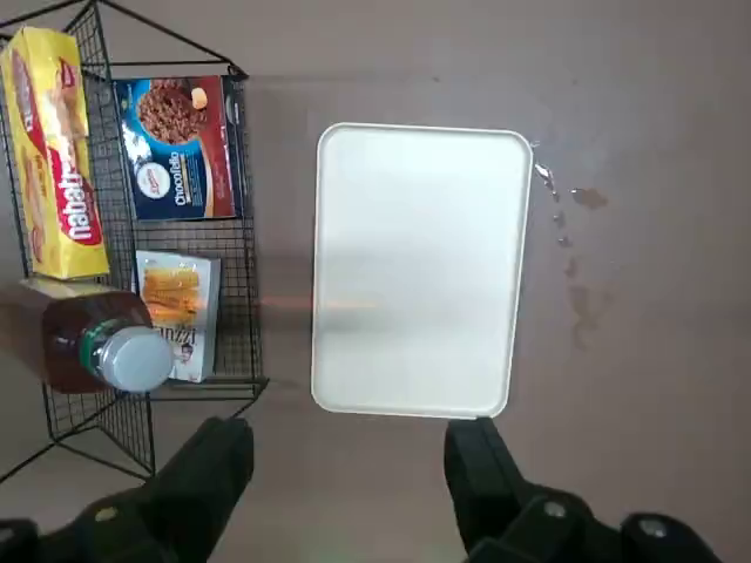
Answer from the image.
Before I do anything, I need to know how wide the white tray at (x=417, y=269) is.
My estimate is 27 cm.

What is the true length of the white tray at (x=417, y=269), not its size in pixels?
38 cm or so.

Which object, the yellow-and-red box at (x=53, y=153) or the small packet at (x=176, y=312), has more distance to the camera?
the small packet

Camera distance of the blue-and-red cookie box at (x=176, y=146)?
51 cm from the camera.

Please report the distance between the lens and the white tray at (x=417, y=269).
The depth is 59 cm.

